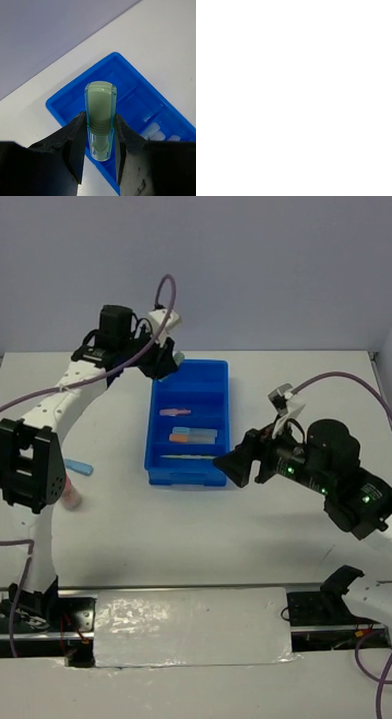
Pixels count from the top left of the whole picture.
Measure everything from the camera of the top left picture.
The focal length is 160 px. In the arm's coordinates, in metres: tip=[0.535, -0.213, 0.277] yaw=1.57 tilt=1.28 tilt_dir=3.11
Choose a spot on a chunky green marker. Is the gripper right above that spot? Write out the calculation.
Chunky green marker: pixel (99, 106)
Going straight down, the gripper lands at: (100, 117)
Offset right in the image ~ -0.001 m
Offset up in the image ~ 0.005 m
Image right, in the arm's axes = (cos(yaw), sin(yaw)) = (cos(1.57), sin(1.57)) = (0.001, 1.000)
Image up, in the arm's axes = (-sin(yaw), cos(yaw)) = (-1.000, 0.001)
Move = offset right * image right + offset up * image up = -0.001 * (0.001, 1.000) + 0.005 * (-1.000, 0.001) = (-0.005, -0.001) m
Goal = tip + move = (0.535, -0.213) + (-0.005, -0.001) = (0.530, -0.214) m
Distance to move = sqrt((-0.005)**2 + (-0.001)**2) = 0.005 m
Lined up (within 0.02 m)? 0.005 < 0.02, so yes
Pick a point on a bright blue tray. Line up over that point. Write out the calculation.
Bright blue tray: pixel (58, 107)
Going straight down, the gripper lands at: (100, 117)
Offset right in the image ~ -0.086 m
Offset up in the image ~ 0.081 m
Image right, in the arm's axes = (cos(yaw), sin(yaw)) = (cos(1.57), sin(1.57)) = (0.001, 1.000)
Image up, in the arm's axes = (-sin(yaw), cos(yaw)) = (-1.000, 0.001)
Move = offset right * image right + offset up * image up = -0.086 * (0.001, 1.000) + 0.081 * (-1.000, 0.001) = (-0.081, -0.086) m
Goal = tip + move = (0.535, -0.213) + (-0.081, -0.086) = (0.454, -0.299) m
Distance to move = sqrt((-0.081)**2 + (-0.086)**2) = 0.118 m
Lined up before moving (within 0.02 m)? 0.118 >= 0.02, so no
